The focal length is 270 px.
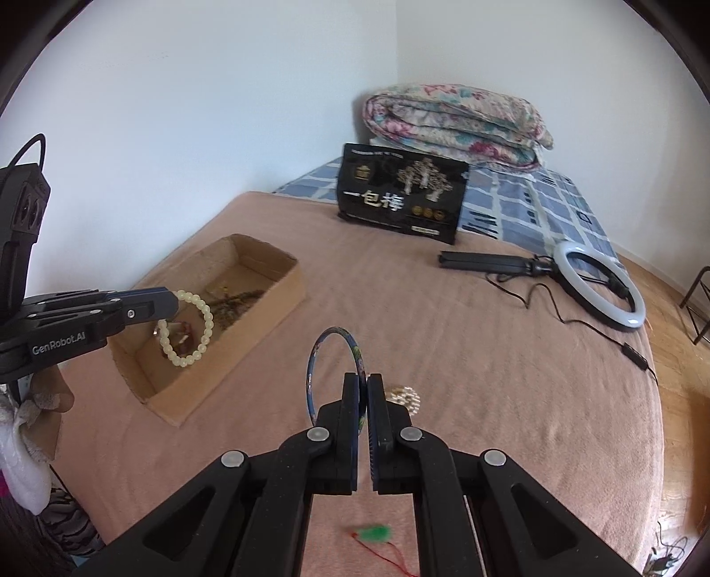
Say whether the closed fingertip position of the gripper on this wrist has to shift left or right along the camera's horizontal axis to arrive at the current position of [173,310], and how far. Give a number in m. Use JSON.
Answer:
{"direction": "left", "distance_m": 0.129}

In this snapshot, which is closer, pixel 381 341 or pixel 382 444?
pixel 382 444

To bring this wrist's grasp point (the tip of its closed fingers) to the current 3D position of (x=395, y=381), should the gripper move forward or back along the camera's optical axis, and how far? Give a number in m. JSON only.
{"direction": "forward", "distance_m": 0.158}

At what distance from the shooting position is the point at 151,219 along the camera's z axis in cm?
42.3

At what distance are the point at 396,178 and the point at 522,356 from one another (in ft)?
1.16

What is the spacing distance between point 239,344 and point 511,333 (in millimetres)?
342

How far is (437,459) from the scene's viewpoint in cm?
6.7

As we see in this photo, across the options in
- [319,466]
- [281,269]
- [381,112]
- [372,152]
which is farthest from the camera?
[381,112]

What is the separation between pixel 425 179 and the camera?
0.42 metres

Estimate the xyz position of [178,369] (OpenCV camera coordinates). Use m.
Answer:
(-0.225, 0.077, 0.285)

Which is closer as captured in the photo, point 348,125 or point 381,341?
point 381,341

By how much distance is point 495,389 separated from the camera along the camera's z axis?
270 mm

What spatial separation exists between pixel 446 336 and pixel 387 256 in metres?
0.18

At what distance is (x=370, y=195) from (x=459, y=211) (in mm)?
160

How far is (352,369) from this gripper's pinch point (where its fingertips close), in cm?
17.3

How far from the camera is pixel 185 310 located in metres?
0.36

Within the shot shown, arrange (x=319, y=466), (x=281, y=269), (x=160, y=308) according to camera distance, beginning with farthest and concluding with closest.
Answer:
1. (x=281, y=269)
2. (x=160, y=308)
3. (x=319, y=466)

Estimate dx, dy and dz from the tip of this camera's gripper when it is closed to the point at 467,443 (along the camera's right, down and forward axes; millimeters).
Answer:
(108, 97, 102)

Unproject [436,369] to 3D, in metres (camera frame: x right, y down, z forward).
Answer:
(0.090, 0.068, 0.295)

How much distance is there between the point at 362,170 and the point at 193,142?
0.38 metres

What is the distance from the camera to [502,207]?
2.044 feet

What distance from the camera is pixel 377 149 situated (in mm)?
429

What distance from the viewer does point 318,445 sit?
7.3 cm

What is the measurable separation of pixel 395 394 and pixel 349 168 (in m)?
0.40

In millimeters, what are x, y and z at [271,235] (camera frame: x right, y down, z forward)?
(-165, -142, 498)

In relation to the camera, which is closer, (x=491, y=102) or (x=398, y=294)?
(x=398, y=294)

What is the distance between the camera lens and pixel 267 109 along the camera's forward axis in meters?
0.57
